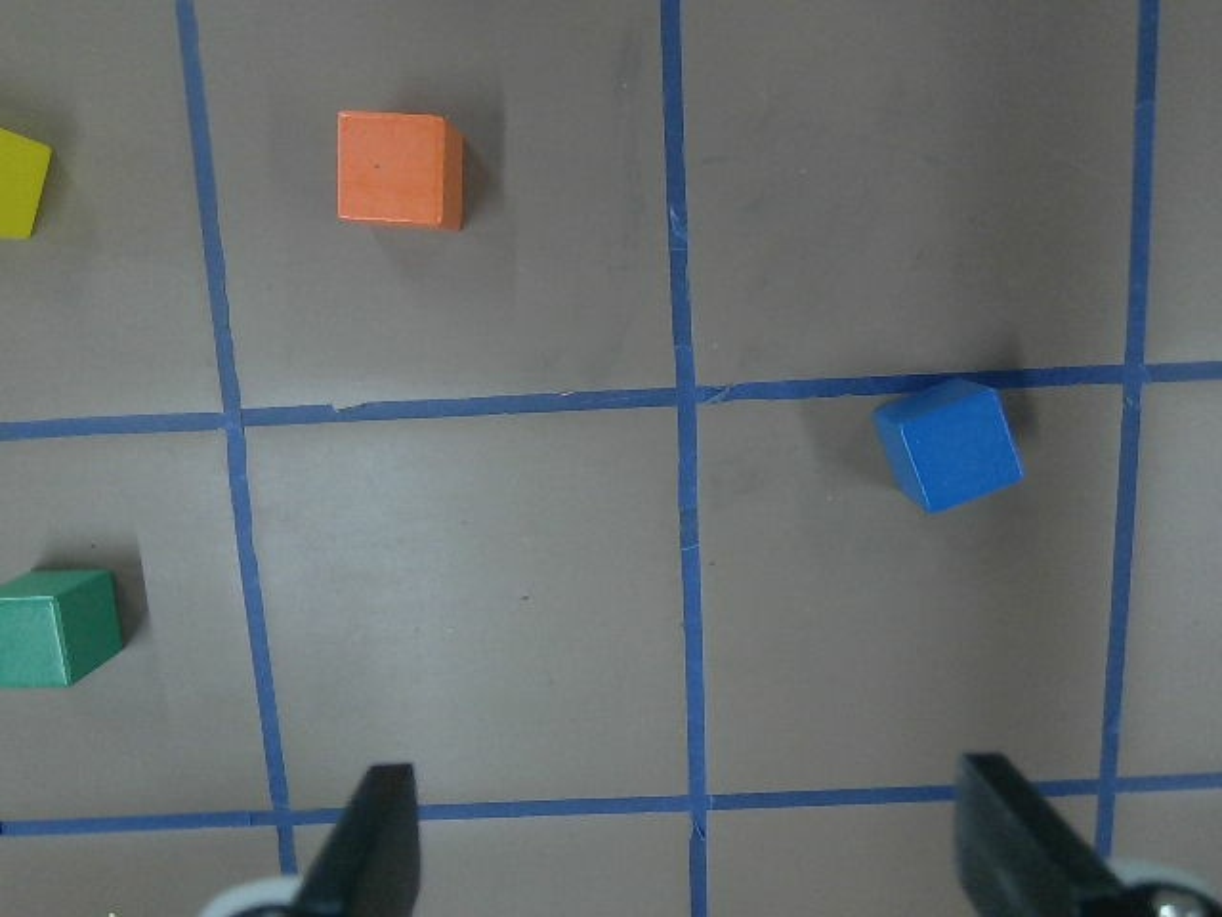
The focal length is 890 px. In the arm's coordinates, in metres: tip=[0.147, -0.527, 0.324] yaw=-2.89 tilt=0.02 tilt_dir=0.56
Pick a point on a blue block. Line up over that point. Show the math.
Blue block: at (948, 440)
Where the gripper would land: (648, 495)
Offset right in the picture: about 0.142 m
Offset up in the picture: about 0.034 m
Picture right, in the arm's axes = (cos(yaw), sin(yaw)) = (cos(-2.89), sin(-2.89)) = (-0.969, -0.249)
Picture up, in the arm's axes = (-sin(yaw), cos(yaw)) = (0.249, -0.969)
Move = offset right * picture right + offset up * picture up = 0.142 * (-0.969, -0.249) + 0.034 * (0.249, -0.969) = (-0.129, -0.068) m
Goal = tip + move = (0.147, -0.527) + (-0.129, -0.068) = (0.018, -0.595) m
Length of the move = sqrt((-0.129)^2 + (-0.068)^2) = 0.146 m
Lined up already (within 0.02 m)? 0.146 >= 0.02, so no
